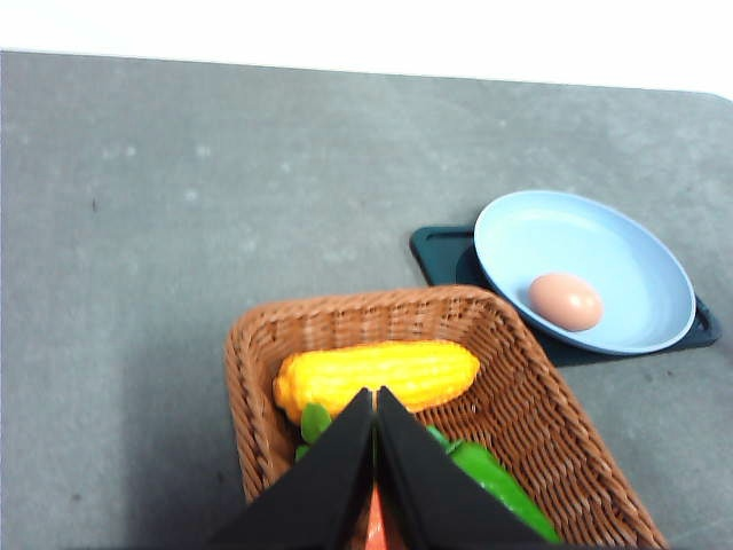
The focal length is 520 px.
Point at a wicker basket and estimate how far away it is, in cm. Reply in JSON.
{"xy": [518, 409], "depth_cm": 34.4}
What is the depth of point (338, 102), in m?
0.676
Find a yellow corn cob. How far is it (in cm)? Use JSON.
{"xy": [426, 372], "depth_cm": 32.6}
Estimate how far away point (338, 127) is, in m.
0.631
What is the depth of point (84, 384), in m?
0.331
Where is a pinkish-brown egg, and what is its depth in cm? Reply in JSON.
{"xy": [561, 297], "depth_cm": 44.3}
